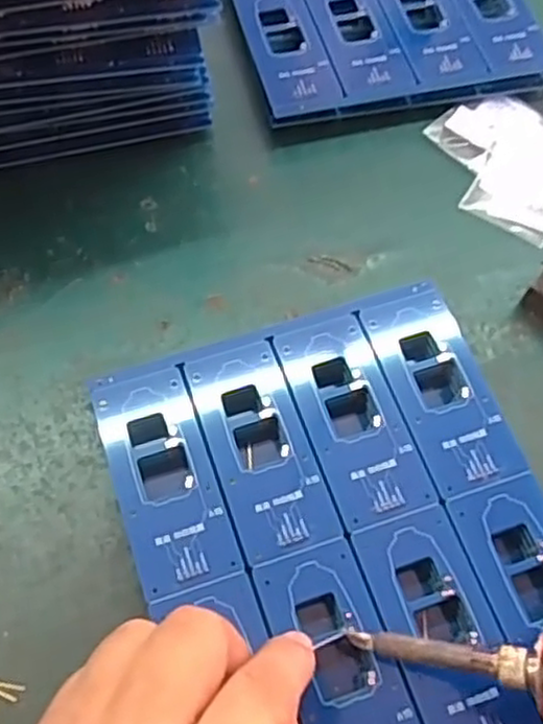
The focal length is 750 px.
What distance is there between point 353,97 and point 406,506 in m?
0.218

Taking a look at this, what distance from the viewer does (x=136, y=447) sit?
0.304 metres

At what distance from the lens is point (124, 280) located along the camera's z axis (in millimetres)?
358

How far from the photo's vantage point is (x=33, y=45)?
321 mm

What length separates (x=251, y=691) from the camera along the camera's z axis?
0.728ft

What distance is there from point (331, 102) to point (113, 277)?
0.148 m

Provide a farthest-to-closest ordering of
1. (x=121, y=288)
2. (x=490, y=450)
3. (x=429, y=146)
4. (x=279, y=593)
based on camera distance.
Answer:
(x=429, y=146) > (x=121, y=288) > (x=490, y=450) > (x=279, y=593)

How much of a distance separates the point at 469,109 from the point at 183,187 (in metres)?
0.164

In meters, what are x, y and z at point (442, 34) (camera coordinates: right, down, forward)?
(0.095, -0.182, 0.417)

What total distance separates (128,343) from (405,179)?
171mm

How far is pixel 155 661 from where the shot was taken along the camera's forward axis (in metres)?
0.223

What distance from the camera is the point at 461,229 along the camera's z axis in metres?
0.383

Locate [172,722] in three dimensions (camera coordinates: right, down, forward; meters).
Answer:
(-0.028, 0.103, 0.212)

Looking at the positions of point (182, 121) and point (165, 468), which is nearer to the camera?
point (165, 468)

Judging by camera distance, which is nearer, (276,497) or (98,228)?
(276,497)

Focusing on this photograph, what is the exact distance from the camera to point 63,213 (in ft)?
1.225

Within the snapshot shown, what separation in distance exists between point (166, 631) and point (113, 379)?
0.119m

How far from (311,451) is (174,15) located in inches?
7.79

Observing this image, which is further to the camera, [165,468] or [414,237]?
[414,237]

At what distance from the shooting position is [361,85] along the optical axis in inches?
15.62

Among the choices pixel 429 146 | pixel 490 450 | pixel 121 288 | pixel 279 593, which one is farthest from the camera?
pixel 429 146

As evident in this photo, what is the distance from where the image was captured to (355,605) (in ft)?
0.931

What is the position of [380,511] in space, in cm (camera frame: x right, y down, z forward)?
(4.3, 6.0, 30.0)
